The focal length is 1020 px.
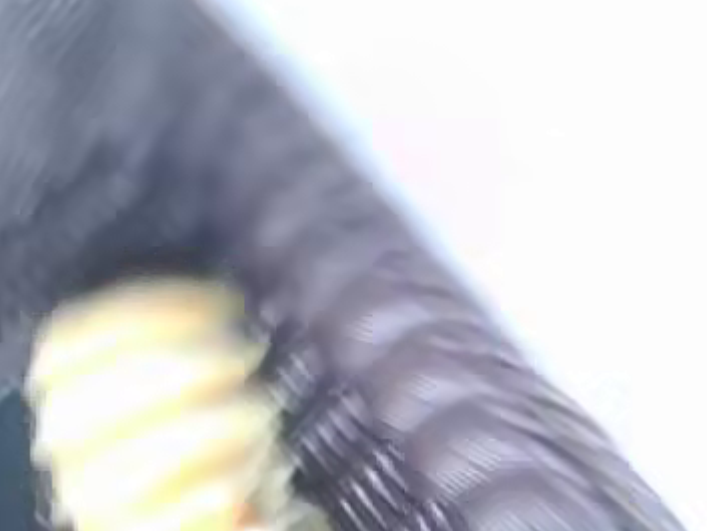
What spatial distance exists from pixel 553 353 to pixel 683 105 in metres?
0.112

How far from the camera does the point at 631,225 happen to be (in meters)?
0.380

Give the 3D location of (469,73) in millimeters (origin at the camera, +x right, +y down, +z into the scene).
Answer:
(43, -71, 372)

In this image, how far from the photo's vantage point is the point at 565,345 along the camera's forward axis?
1.197ft

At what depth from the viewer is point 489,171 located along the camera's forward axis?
36.8 cm

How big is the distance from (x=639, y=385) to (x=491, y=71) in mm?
126

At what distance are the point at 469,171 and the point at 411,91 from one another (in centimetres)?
3.6

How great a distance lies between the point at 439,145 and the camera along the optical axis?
14.32 inches

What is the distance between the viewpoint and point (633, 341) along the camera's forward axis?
373 millimetres

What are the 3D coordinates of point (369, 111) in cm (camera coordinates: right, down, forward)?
(0.6, -5.4, 35.8)

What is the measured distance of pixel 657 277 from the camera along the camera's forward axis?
0.379m

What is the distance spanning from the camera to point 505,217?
36.7cm

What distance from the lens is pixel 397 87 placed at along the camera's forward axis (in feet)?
1.192

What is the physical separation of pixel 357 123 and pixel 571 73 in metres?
0.088

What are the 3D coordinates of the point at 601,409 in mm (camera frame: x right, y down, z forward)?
(87, 51, 365)

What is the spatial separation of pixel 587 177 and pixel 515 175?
0.029 m

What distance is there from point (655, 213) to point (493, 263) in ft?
0.227

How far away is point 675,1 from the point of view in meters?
0.396
